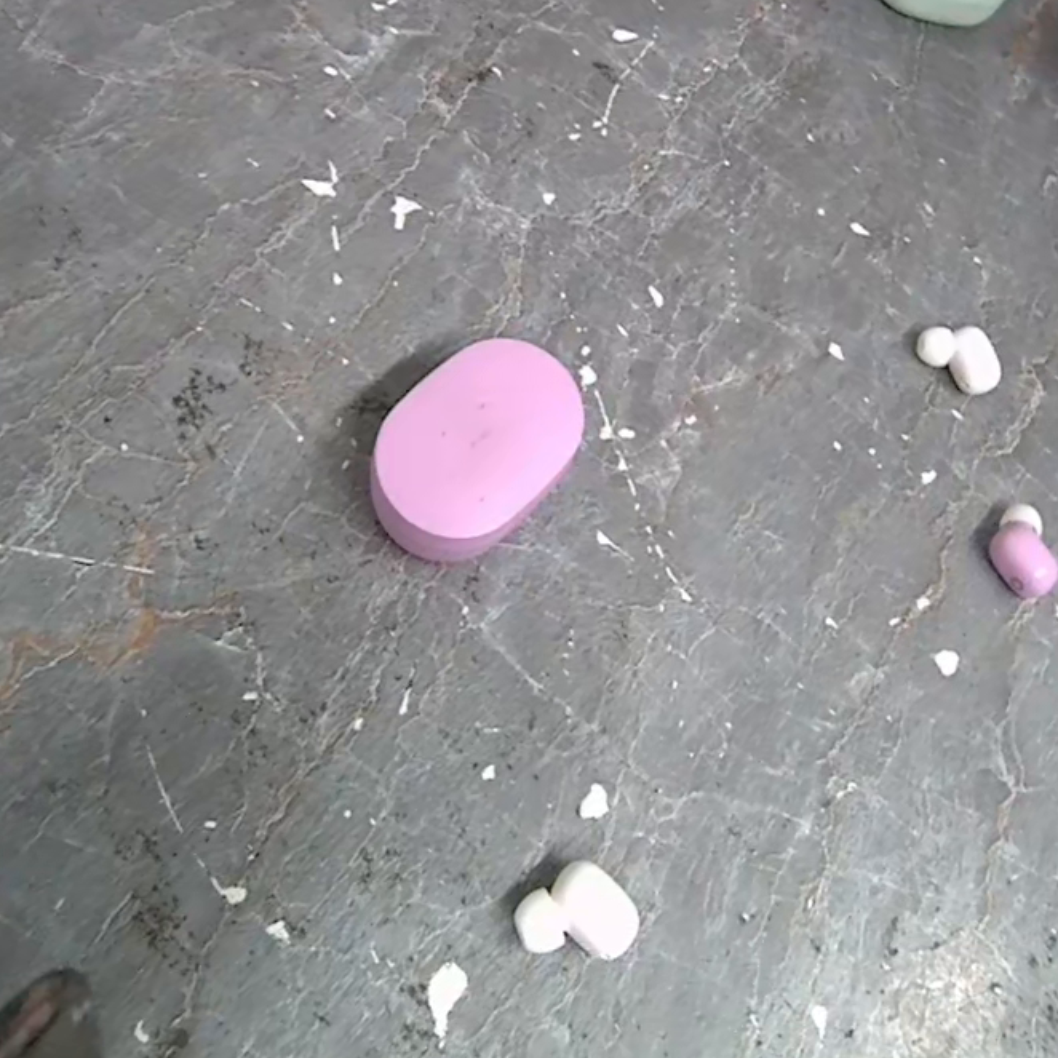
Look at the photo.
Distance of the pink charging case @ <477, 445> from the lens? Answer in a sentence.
The distance from the camera to the pink charging case @ <477, 445> is 27 centimetres.
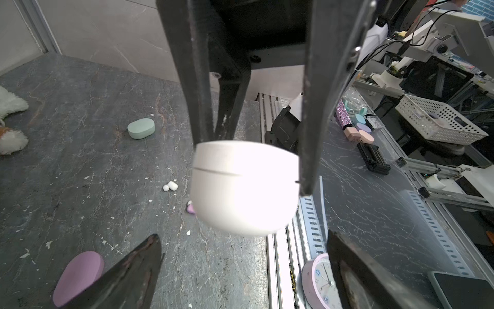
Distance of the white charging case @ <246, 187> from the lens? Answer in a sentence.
The distance from the camera to the white charging case @ <246, 187> is 5 centimetres.
